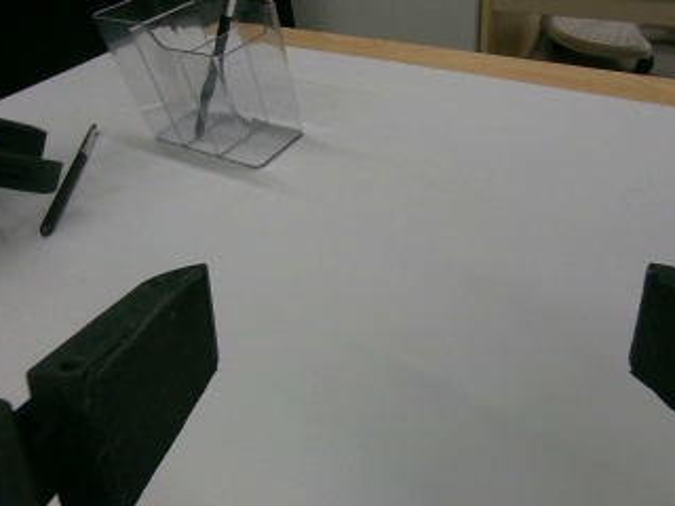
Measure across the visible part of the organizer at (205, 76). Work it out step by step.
Actual span ≈ 13.1 cm
Edge pixels: (127, 83), (292, 83)
Span in pixels = 292 − 127 = 165 px
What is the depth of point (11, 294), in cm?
27.3
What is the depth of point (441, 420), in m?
0.193
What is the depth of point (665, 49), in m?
1.783
